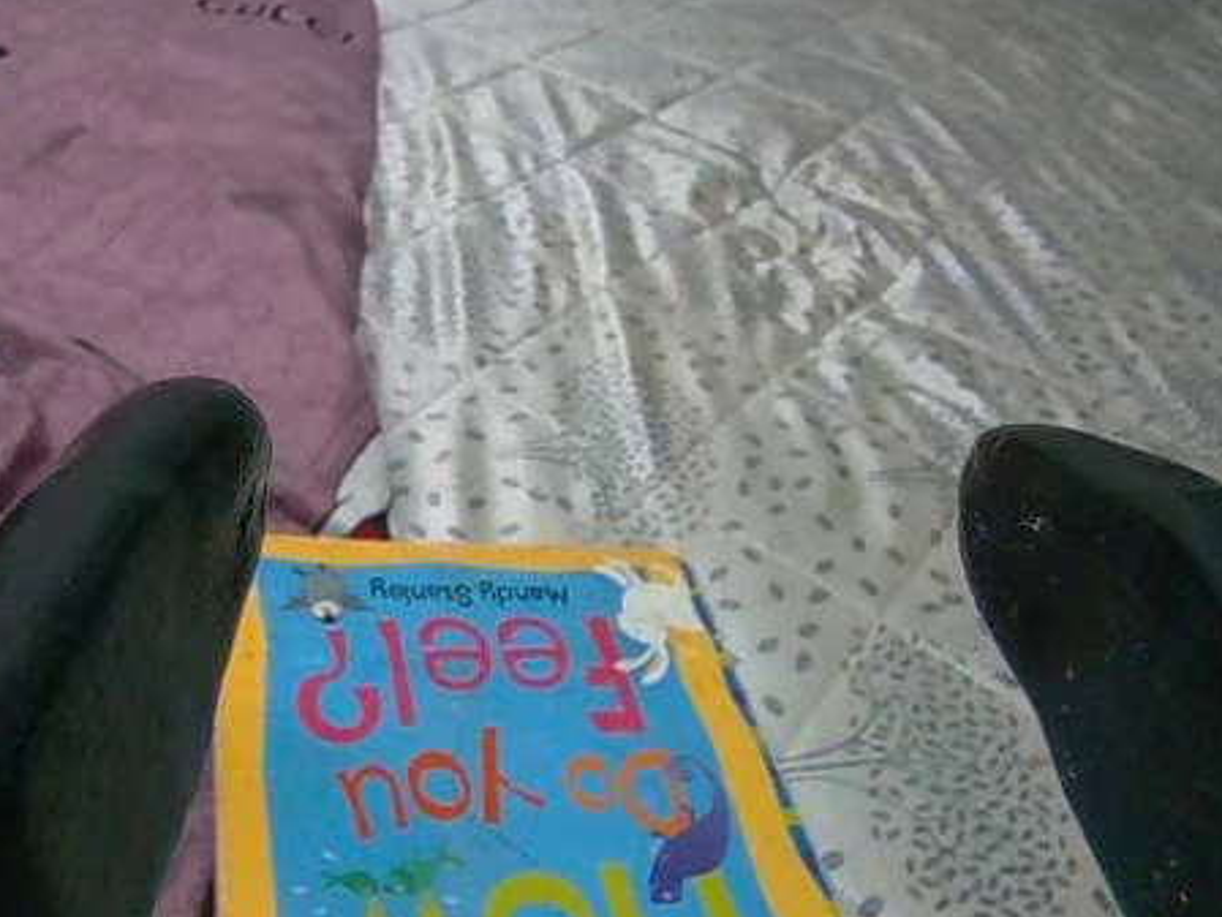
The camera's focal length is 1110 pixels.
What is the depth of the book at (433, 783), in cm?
32.8
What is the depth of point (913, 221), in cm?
63.7
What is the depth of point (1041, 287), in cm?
59.9
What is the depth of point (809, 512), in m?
0.440
